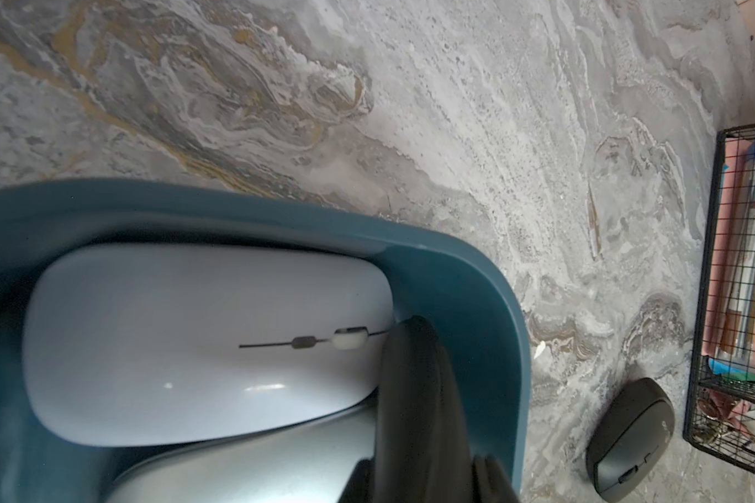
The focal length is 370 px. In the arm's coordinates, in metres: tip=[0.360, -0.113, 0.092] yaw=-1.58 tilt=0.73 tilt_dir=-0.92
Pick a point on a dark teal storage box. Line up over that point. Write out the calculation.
Dark teal storage box: pixel (2, 488)
Spot straight below the gripper: (342, 397)
Gap right in the image ≈ -0.093 m
Gap up in the image ≈ -0.011 m
Image right, in the arm's axes = (cos(yaw), sin(yaw)) = (cos(-1.58), sin(-1.58)) = (-0.009, -1.000)
Image up, in the arm's axes = (-sin(yaw), cos(yaw)) = (1.000, -0.009)
Move = gap right · image right + gap up · image up = -0.093 · (-0.009, -1.000) + (-0.011) · (1.000, -0.009) = (-0.010, 0.093) m
Goal = tip + move = (0.360, -0.113) + (-0.010, 0.093) = (0.350, -0.020) m
Distance to move = √((-0.010)² + 0.093²) = 0.094 m
Lined up already (within 0.02 m)? 0.094 ≥ 0.02, so no
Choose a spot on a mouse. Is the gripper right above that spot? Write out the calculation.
Mouse: pixel (183, 343)
Spot straight below the gripper: (342, 397)
Gap right in the image ≈ -0.049 m
Gap up in the image ≈ 0.027 m
Image right, in the arm's axes = (cos(yaw), sin(yaw)) = (cos(-1.58), sin(-1.58)) = (-0.009, -1.000)
Image up, in the arm's axes = (-sin(yaw), cos(yaw)) = (1.000, -0.009)
Move = gap right · image right + gap up · image up = -0.049 · (-0.009, -1.000) + 0.027 · (1.000, -0.009) = (0.027, 0.049) m
Goal = tip + move = (0.360, -0.113) + (0.027, 0.049) = (0.387, -0.064) m
Distance to move = √(0.027² + 0.049²) = 0.056 m
Lined up (within 0.02 m)? 0.056 ≥ 0.02, so no
